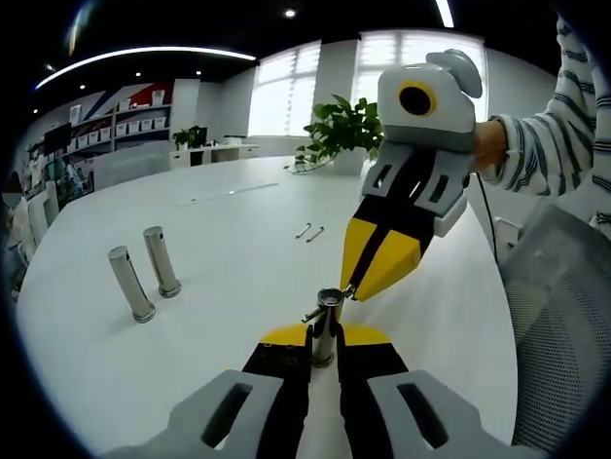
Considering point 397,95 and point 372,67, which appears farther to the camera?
point 372,67

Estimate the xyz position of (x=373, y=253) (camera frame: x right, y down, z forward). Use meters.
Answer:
(0.042, 0.015, 0.122)

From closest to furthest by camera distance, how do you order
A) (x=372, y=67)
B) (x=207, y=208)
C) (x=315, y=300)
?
(x=315, y=300) < (x=207, y=208) < (x=372, y=67)

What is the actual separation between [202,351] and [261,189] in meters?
0.448

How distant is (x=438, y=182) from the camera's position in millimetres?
116

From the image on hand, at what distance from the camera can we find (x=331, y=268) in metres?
0.230

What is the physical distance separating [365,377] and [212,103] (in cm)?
579.3

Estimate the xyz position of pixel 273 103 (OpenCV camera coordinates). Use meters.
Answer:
(-0.619, -2.300, 3.261)

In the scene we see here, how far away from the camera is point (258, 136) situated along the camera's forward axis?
3.576 m

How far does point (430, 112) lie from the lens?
0.104m

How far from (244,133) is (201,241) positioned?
432.6cm

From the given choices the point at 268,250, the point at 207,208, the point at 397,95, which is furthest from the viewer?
the point at 207,208

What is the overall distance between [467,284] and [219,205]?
1.479 feet

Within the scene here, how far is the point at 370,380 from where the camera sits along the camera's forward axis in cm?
5.2

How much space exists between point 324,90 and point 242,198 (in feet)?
9.414

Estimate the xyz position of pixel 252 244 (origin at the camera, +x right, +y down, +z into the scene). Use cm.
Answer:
(-7.0, 1.9, 26.7)

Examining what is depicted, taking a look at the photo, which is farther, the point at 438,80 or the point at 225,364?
the point at 225,364

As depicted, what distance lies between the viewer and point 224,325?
0.476ft

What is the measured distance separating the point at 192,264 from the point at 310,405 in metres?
0.191

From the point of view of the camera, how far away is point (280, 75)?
2.999 meters

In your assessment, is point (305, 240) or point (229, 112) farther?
point (229, 112)

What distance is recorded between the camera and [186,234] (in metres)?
0.273

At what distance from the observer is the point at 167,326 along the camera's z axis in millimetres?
130
